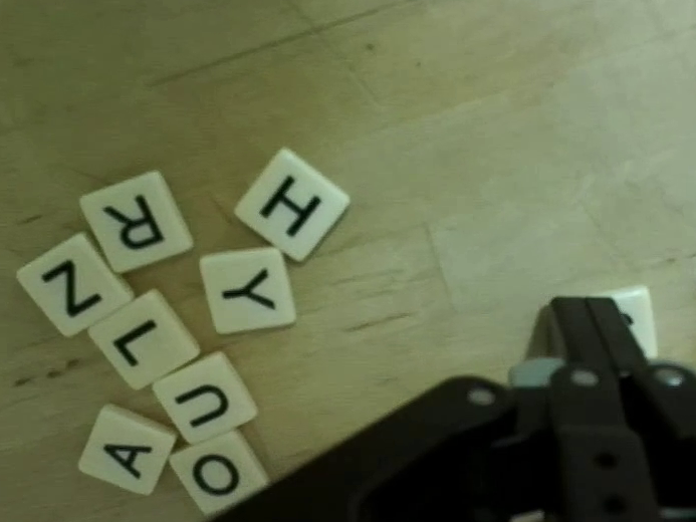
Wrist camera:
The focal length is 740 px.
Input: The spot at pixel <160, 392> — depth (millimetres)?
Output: roughly 181 millimetres
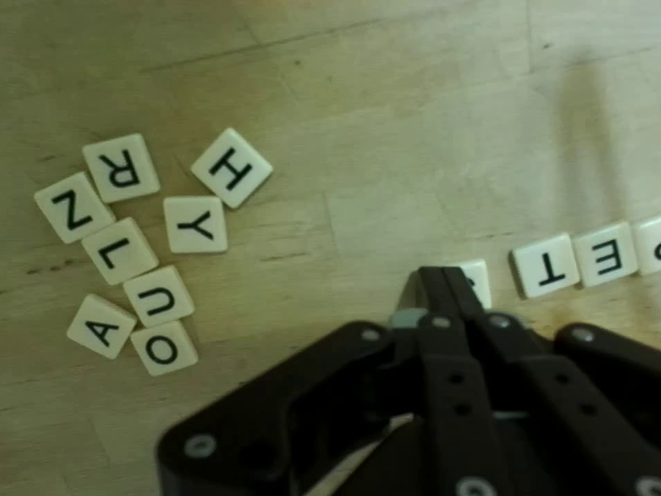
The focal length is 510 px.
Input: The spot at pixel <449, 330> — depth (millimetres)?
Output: roughly 123 millimetres
